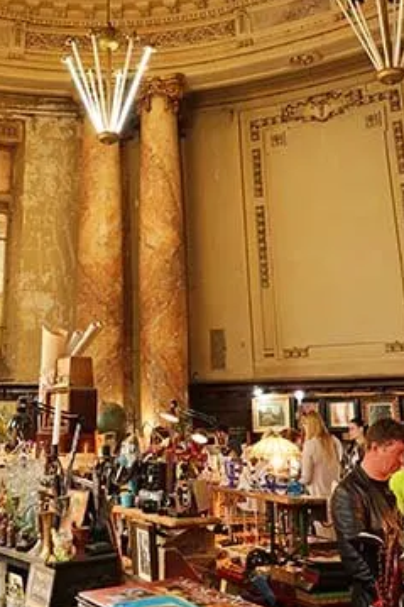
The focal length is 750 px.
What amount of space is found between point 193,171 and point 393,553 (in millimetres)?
8443

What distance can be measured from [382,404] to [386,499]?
5108 mm

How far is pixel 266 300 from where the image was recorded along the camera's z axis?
10.6 m

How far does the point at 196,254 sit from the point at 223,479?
430cm

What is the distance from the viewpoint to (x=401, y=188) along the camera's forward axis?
31.7 feet

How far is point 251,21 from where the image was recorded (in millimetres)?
10128

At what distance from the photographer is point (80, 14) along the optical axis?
10.4m

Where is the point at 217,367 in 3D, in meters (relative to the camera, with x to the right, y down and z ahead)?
(0.17, 0.80, 10.81)

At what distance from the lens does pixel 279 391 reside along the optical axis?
10.3m

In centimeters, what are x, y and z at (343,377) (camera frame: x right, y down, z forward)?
(169, 82, 986)

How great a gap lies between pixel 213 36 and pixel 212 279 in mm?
3499

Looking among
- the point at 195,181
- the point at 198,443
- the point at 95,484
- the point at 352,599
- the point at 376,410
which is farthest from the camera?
the point at 195,181

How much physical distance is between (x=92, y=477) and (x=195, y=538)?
647 millimetres

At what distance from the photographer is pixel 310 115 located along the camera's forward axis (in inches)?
411

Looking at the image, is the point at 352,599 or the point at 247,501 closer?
the point at 352,599

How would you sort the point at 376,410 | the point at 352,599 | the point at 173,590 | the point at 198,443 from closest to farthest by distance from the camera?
the point at 173,590 → the point at 352,599 → the point at 198,443 → the point at 376,410

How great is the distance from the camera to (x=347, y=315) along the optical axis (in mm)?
10026

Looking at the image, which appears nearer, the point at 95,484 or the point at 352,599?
the point at 95,484

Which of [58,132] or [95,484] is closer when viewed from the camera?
[95,484]

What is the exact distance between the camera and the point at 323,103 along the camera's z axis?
10.3m

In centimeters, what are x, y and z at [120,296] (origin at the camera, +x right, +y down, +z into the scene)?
(-111, -13, 1029)

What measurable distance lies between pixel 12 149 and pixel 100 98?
5.05 meters

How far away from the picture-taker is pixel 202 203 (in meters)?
11.1
